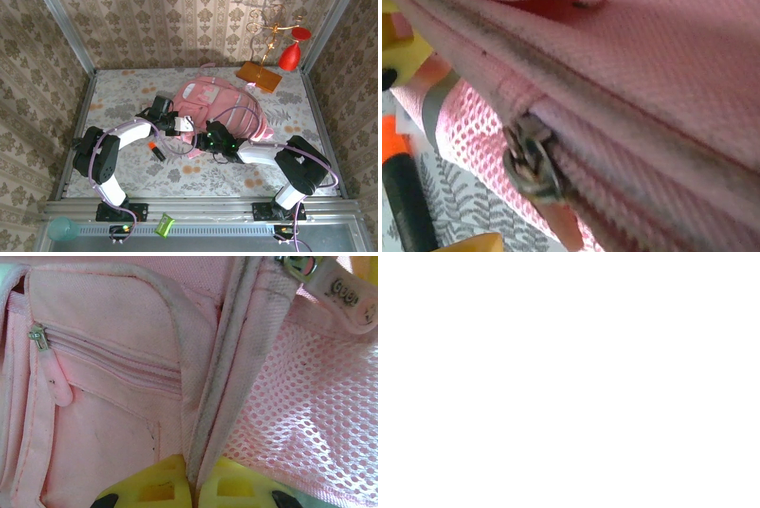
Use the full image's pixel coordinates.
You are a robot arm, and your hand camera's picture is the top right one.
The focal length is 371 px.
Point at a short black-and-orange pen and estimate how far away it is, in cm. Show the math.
Position in the image: (404, 187)
Edges: (385, 190), (420, 181)
Apparent span = √((420 - 385)² + (190 - 181)²) = 36 px
Physical span ≈ 2.4 cm
Depth = focal length × physical span / apparent span = 371 × 2.4 / 36 = 24.7 cm
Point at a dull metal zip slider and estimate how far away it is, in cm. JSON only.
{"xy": [532, 163], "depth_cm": 6.9}
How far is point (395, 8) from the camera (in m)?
0.095
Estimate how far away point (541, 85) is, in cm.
6.7
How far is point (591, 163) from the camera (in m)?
0.063
